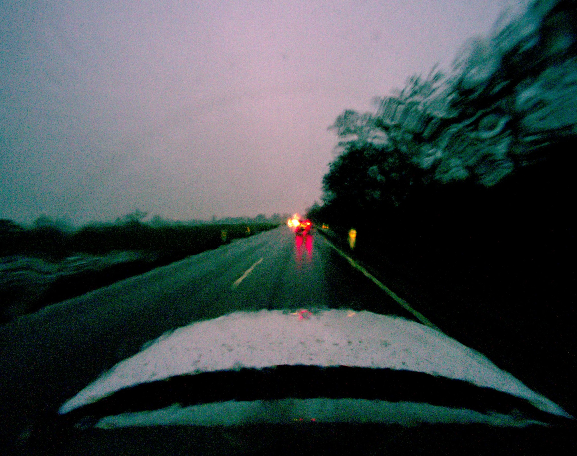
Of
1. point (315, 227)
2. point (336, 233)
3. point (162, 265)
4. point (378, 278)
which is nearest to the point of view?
point (378, 278)

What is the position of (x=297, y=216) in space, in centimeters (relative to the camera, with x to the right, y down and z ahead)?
(94, -119, 2560)

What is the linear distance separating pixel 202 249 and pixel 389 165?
14.8 meters

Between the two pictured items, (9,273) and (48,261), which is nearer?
(9,273)

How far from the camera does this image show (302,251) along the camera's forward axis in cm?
2557

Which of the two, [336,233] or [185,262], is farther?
[336,233]

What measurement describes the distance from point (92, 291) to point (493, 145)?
1278 cm

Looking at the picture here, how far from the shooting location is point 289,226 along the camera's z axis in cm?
2563

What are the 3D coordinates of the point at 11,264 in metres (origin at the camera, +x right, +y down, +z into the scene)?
(-19.36, 2.48, 17.85)

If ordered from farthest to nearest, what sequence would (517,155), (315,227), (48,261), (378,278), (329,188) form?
(329,188), (315,227), (48,261), (517,155), (378,278)

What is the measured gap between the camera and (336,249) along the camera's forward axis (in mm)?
12305

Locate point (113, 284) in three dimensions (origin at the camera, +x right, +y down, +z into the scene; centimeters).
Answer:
(-475, 150, 684)

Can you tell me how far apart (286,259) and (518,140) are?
850cm

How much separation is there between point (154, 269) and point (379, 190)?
72.3ft

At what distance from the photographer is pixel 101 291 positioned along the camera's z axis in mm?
6322

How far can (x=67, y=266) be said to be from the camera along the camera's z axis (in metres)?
15.9

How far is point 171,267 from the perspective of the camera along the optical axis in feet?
31.1

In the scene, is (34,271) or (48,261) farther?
(48,261)

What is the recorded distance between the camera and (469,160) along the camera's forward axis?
13.5 m

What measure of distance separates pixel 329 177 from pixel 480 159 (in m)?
14.9

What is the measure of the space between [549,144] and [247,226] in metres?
24.3

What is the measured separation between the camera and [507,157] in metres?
7.27

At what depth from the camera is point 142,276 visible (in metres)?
7.79
